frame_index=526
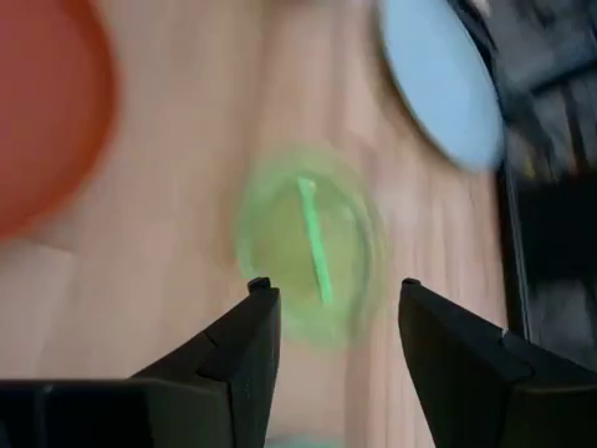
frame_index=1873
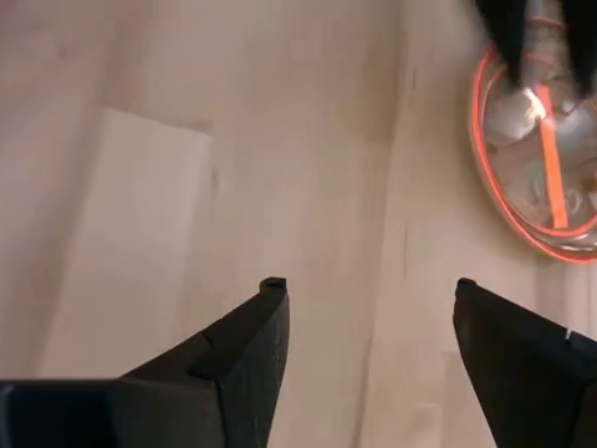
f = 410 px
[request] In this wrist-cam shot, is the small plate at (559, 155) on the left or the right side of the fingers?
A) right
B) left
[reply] A
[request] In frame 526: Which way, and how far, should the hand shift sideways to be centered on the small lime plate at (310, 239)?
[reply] Left: 0.008 m.
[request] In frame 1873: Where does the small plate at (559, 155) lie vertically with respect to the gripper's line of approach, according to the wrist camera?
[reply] Up: 0.005 m.
